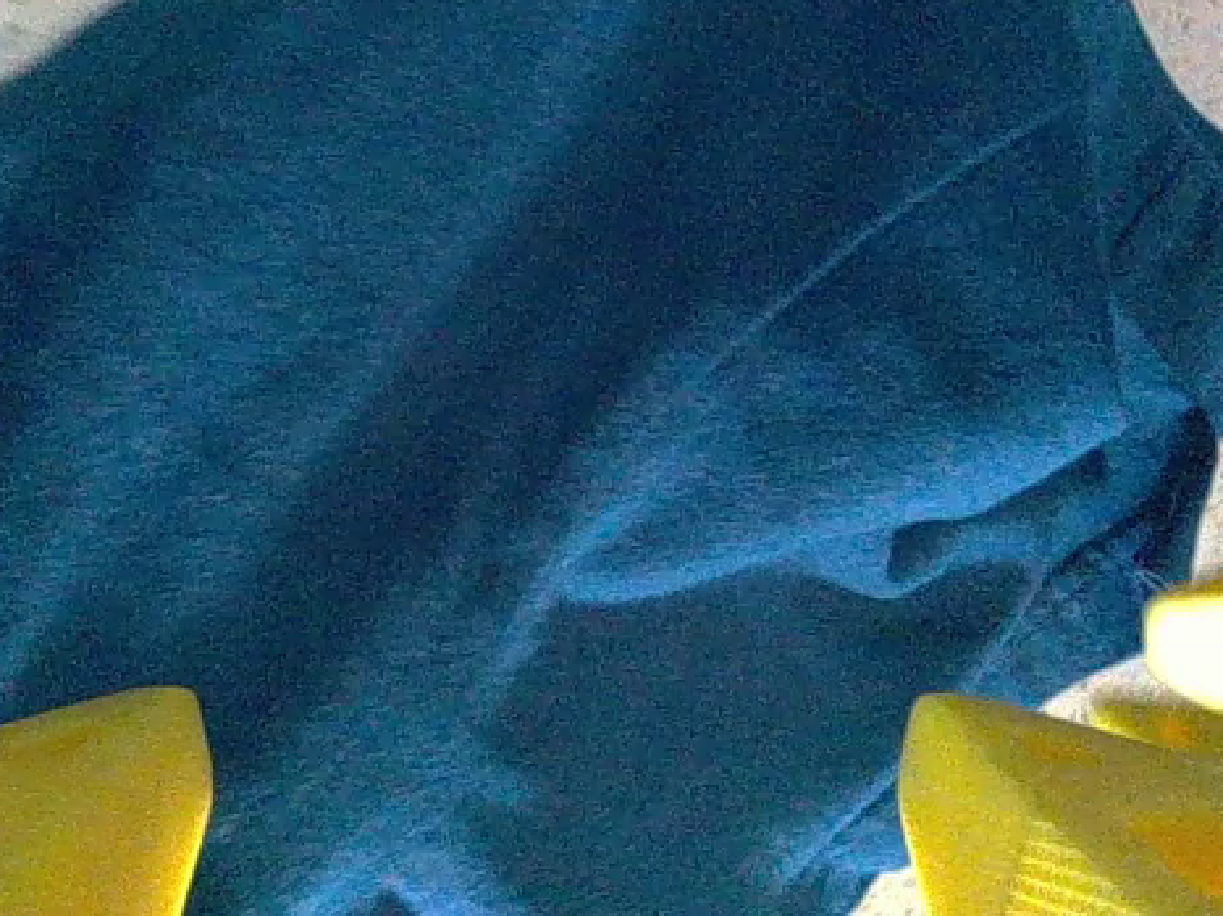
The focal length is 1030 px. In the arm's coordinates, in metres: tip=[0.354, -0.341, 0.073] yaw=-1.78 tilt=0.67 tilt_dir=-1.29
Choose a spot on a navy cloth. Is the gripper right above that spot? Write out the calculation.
Navy cloth: at (639, 297)
Where the gripper would land: (366, 597)
Error right in the image ≈ 0.036 m
Error up in the image ≈ 0.035 m
Image right, in the arm's axes = (cos(yaw), sin(yaw)) = (cos(-1.78), sin(-1.78)) = (-0.208, -0.978)
Image up, in the arm's axes = (-sin(yaw), cos(yaw)) = (0.978, -0.208)
Move = error right * image right + error up * image up = 0.036 * (-0.208, -0.978) + 0.035 * (0.978, -0.208) = (0.027, -0.042) m
Goal = tip + move = (0.354, -0.341) + (0.027, -0.042) = (0.381, -0.383) m
Length of the move = sqrt(0.027^2 + (-0.042)^2) = 0.050 m
Lined up (within 0.02 m)? 0.050 >= 0.02, so no
